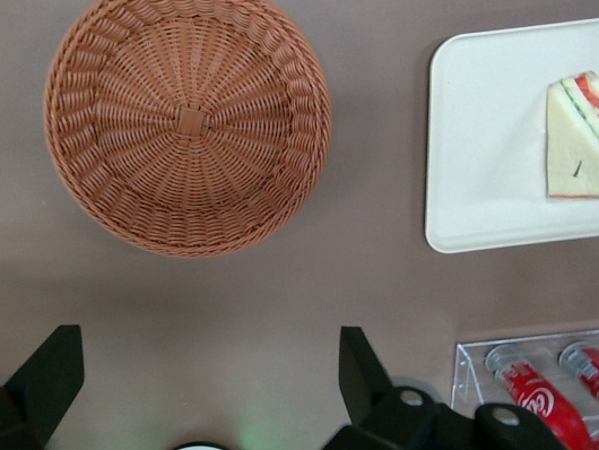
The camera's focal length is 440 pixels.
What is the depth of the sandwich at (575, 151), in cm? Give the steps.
Physical size ≈ 13.5 cm
Edge pixels: (575, 78), (575, 198)
Size in the image = 198 − 78 = 120 px
Distance = focal length × physical size / size in the image = 440 × 13.5 / 120 = 49.5 cm
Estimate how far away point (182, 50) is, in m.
0.460
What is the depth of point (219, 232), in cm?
50.5
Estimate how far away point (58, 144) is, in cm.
45.0
